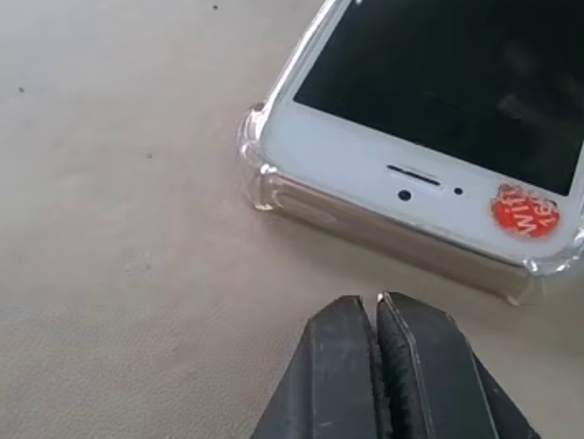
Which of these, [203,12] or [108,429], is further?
[203,12]

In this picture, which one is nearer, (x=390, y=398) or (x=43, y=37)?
(x=390, y=398)

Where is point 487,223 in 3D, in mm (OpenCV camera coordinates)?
(32, 1, 107)

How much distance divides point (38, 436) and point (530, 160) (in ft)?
0.30

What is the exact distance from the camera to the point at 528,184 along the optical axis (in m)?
0.11

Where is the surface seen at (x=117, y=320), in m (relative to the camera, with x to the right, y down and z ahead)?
(-0.027, 0.016, 0.102)

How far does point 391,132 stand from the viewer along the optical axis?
117 mm

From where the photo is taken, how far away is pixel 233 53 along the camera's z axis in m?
0.14

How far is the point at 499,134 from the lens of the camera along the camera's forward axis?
11.9 centimetres

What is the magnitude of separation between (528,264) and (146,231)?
6.3cm

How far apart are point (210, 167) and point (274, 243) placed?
0.81 inches

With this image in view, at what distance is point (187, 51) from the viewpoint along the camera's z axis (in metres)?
0.14

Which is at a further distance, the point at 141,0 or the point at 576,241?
the point at 141,0

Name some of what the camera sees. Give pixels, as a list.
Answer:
- clear plastic phone case (279, 188)

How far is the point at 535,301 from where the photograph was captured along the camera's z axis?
0.11 meters

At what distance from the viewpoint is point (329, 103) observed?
0.12 metres

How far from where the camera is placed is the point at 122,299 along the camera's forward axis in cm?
10.4

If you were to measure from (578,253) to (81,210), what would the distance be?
8.3 cm
